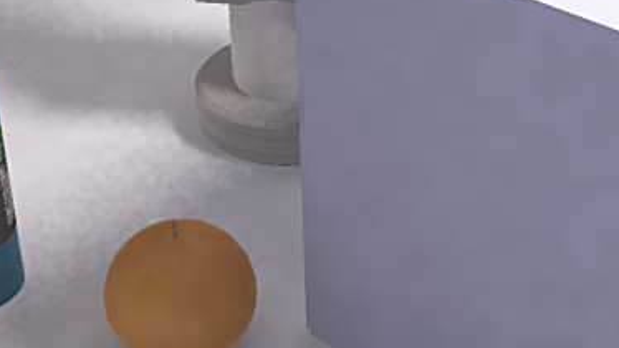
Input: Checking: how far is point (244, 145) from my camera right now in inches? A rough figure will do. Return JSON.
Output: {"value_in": 39}
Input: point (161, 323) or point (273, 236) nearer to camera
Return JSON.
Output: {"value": "point (161, 323)"}
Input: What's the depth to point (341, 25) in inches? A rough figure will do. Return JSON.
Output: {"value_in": 28}
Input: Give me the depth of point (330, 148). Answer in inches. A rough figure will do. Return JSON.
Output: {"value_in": 30}
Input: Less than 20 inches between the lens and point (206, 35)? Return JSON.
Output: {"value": false}
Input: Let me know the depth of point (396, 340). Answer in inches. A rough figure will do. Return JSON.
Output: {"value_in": 32}
